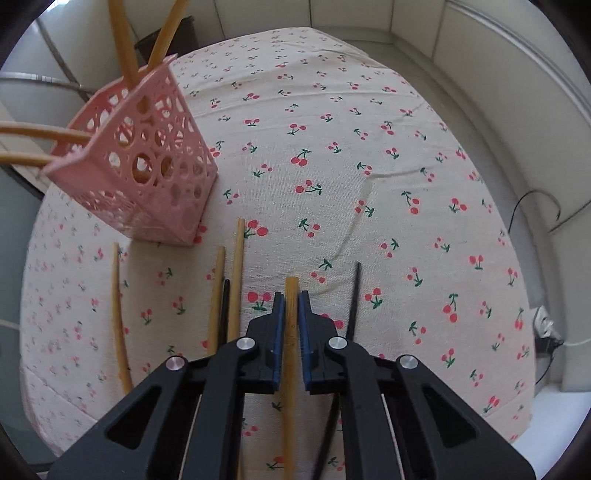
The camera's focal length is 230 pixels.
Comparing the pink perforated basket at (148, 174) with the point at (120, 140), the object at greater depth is the pink perforated basket at (148, 174).
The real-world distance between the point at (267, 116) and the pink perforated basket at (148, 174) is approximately 5.3 inches.
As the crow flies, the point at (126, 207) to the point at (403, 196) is 6.9 inches.
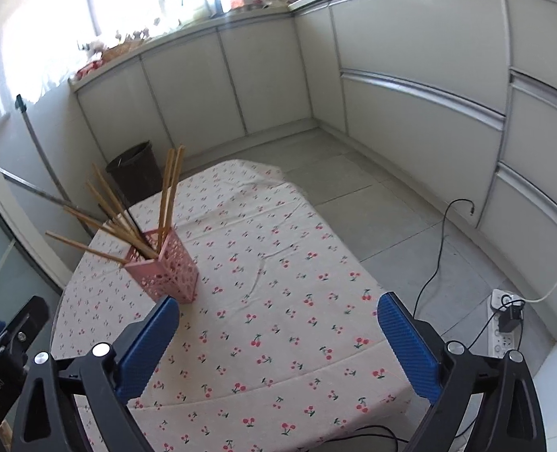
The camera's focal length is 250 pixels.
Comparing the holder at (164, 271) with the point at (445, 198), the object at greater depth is the point at (445, 198).
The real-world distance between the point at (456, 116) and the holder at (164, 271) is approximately 27.8 inches.
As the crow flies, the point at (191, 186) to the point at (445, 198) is 29.3 inches.
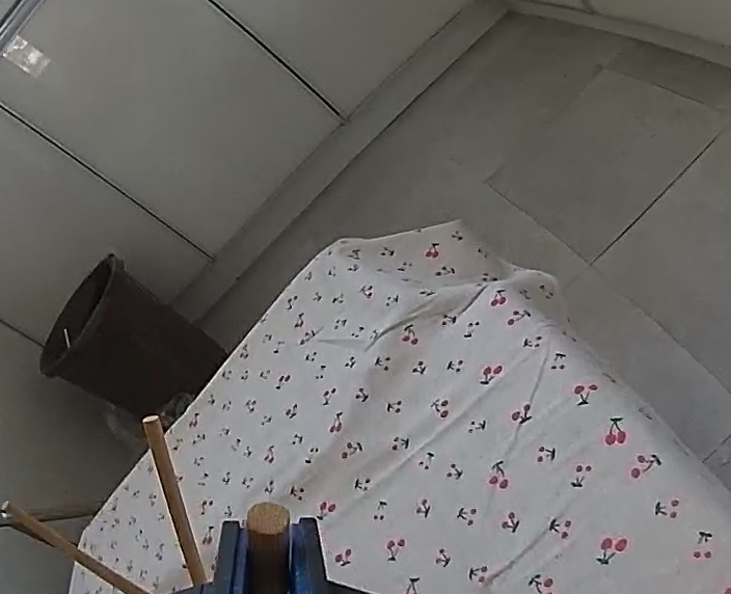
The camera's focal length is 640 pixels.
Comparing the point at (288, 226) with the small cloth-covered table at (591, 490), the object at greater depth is the point at (288, 226).
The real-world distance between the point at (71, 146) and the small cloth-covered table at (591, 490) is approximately 44.9 inches.
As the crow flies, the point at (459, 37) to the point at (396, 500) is 44.6 inches.
